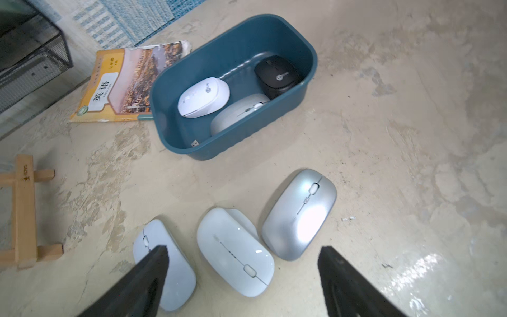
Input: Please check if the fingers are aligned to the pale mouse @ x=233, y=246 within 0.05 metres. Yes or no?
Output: No
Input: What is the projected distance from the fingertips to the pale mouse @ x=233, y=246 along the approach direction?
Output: About 0.076 metres along the axis.
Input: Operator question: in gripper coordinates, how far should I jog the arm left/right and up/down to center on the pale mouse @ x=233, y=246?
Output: You'd move 0.014 metres to the left and 0.095 metres down.
